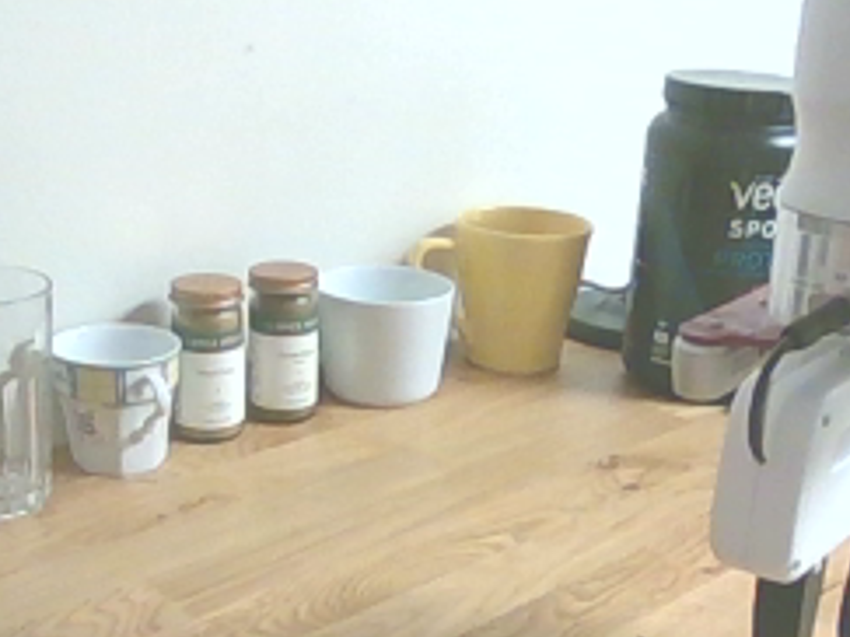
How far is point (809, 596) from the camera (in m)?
0.555
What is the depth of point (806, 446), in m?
0.488
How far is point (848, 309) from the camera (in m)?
0.514
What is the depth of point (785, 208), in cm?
53.1
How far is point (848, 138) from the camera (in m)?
0.498
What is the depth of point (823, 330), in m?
0.503
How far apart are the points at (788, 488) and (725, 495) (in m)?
0.025
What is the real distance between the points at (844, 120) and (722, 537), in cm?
15.9
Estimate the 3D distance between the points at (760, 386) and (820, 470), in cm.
4.5
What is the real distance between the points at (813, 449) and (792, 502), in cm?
2.0
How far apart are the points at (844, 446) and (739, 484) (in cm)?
4.9
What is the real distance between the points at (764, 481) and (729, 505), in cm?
1.8
